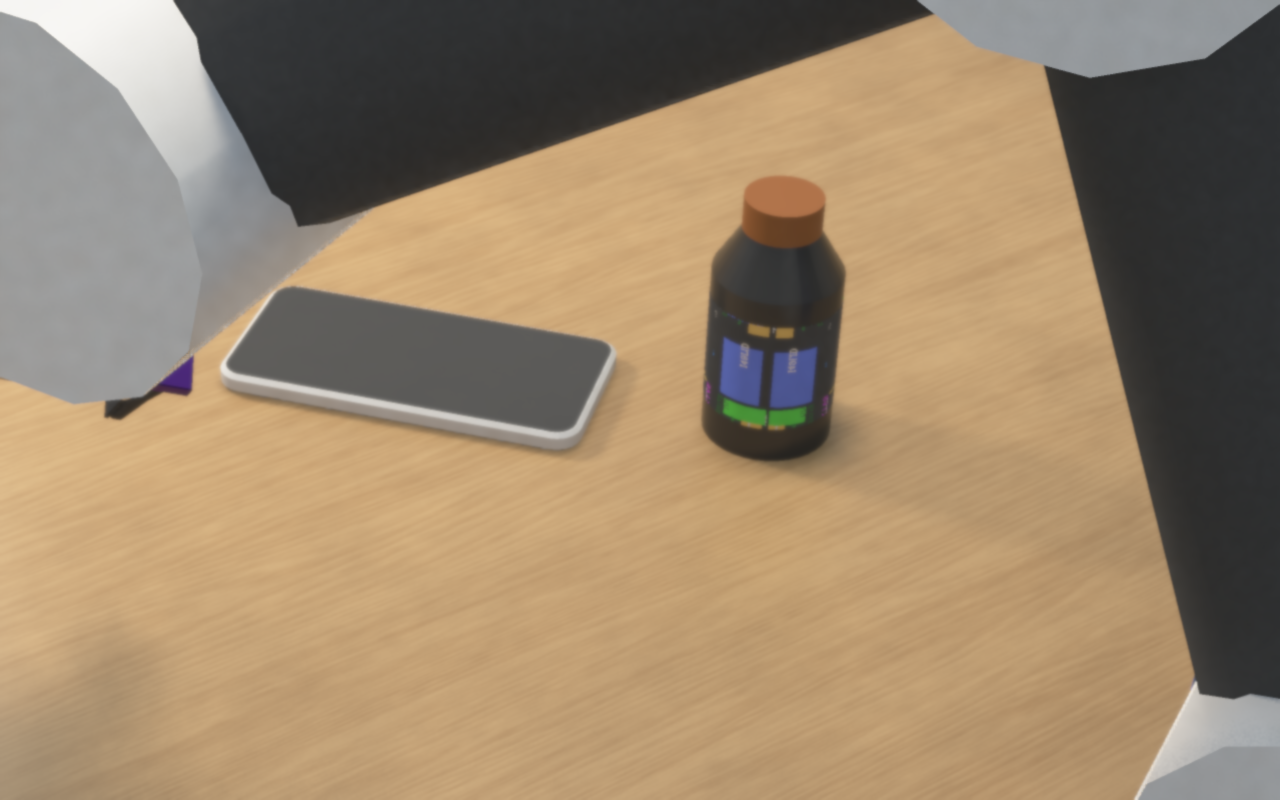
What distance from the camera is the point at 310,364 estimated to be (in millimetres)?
984

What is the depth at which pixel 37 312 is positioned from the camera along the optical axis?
61.7 cm

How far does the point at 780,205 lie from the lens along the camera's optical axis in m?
0.915

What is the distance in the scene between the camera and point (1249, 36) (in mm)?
501

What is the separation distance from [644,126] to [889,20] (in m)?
0.631

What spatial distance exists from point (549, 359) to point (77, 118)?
0.430 meters

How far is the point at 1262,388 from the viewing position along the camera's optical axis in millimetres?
537

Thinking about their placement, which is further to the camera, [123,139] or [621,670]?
[621,670]

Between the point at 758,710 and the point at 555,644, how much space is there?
0.075 m

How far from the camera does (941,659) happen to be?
34.17 inches

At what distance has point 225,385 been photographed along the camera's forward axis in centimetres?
98.2

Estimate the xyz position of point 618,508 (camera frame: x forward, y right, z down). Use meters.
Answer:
(0.930, -0.008, 0.040)

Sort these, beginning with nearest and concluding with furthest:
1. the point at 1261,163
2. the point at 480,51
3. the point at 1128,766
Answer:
the point at 1261,163 → the point at 480,51 → the point at 1128,766

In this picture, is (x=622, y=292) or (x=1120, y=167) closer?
(x=1120, y=167)

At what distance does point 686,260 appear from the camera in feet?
3.525

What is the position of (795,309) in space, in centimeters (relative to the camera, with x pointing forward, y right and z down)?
(92.0, 5.7, -3.3)

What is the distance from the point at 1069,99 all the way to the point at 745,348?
40.3 centimetres
